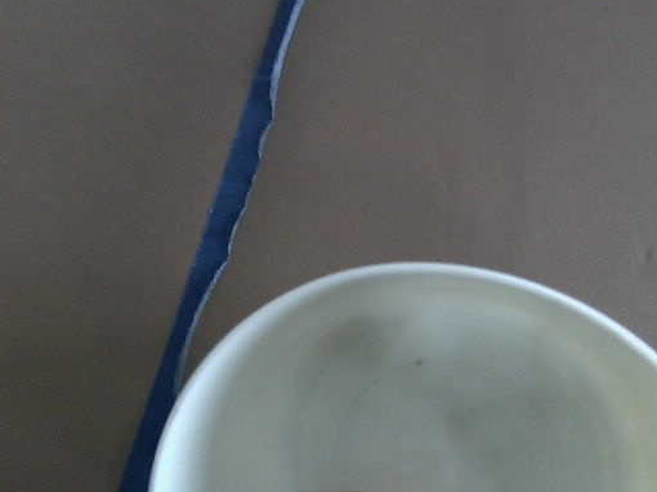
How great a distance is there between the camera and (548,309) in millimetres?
160

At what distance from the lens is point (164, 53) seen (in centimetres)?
19.3

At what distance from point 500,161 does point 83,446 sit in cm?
15.2

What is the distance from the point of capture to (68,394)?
0.19 m

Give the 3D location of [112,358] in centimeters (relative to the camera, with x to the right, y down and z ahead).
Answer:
(-6.6, 3.4, 18.7)

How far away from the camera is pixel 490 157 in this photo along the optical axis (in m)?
0.17

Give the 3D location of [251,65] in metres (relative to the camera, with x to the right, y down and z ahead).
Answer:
(-0.024, -0.056, 0.188)

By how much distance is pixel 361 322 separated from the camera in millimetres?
164

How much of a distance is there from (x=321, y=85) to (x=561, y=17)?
7.4cm

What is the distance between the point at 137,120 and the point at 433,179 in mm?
95

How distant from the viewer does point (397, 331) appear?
16.5 centimetres

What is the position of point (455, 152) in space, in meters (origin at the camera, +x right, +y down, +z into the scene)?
(0.038, -0.028, 0.176)

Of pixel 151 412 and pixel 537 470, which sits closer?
pixel 537 470

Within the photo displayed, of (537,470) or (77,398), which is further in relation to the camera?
(77,398)

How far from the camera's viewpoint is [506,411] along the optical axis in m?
0.16

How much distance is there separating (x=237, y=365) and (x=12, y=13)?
0.463 feet

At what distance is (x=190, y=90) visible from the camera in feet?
0.62

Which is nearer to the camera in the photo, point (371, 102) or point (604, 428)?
point (604, 428)

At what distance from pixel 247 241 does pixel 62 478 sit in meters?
0.09

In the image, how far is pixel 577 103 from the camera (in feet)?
0.56

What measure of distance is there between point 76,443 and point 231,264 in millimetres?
72
